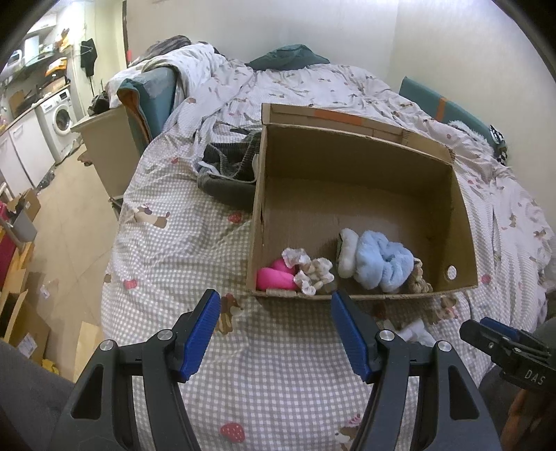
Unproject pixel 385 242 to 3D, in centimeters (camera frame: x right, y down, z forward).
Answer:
(14.2, 0.8, 25.2)

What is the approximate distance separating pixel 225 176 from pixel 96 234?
1.083 metres

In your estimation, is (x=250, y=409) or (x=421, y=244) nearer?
(x=250, y=409)

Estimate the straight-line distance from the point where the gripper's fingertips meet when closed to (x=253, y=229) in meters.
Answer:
0.067

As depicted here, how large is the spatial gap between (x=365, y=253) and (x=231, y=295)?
0.163 m

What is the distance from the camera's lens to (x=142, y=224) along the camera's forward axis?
0.303 meters

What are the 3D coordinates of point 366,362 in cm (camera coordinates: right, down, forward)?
(3.2, 4.5, 6.2)

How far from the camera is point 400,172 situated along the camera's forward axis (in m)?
0.273

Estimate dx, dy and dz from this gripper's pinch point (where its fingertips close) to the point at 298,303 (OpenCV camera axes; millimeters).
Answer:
(28, 46, 116)

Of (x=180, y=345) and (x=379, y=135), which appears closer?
(x=180, y=345)

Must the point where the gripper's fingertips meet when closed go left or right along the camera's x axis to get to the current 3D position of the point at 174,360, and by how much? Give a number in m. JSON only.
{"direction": "left", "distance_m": 0.037}

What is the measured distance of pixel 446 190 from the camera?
24.6 centimetres

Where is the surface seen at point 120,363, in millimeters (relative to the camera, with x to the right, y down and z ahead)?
(-60, 49, 55)

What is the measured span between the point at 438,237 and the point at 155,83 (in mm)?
679

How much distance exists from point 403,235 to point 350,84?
120.4cm

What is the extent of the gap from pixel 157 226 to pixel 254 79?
1.051 m

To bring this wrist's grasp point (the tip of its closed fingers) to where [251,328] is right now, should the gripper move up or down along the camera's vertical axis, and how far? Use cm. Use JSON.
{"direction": "down", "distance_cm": 6.7}

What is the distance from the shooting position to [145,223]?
30.0 centimetres

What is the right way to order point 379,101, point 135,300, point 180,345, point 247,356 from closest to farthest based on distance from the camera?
1. point 180,345
2. point 247,356
3. point 135,300
4. point 379,101

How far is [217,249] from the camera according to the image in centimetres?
29.1

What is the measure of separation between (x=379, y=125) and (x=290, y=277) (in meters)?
0.367

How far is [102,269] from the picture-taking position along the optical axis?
2.526ft

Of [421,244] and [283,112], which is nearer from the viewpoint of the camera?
[421,244]

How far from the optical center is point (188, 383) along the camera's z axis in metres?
0.163

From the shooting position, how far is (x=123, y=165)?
2.207 ft

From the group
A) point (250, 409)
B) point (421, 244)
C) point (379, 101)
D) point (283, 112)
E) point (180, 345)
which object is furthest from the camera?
point (379, 101)

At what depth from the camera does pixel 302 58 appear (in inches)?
41.69
